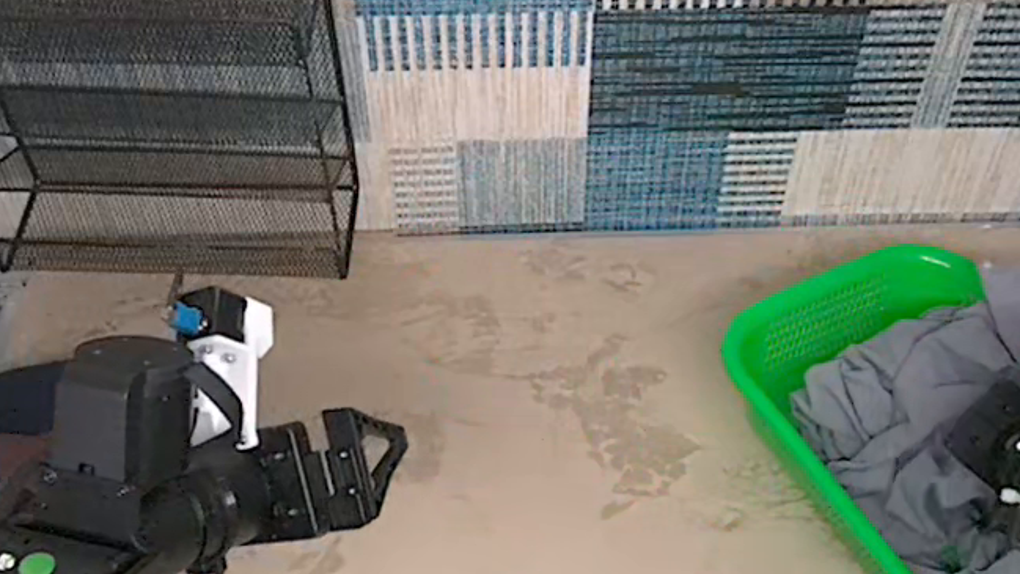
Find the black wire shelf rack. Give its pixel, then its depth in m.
(209, 131), 1.168 m
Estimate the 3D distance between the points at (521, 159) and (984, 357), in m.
0.486
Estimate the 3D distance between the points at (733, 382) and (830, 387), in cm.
8.4
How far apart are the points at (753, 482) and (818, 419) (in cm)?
8.4
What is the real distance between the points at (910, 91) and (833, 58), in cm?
9.2
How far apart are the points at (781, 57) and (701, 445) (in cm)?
37.6
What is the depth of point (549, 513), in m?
1.027
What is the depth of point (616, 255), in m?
1.229
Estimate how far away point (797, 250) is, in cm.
122.5
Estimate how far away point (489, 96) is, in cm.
114.7
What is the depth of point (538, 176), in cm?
122.4
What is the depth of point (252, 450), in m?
0.665
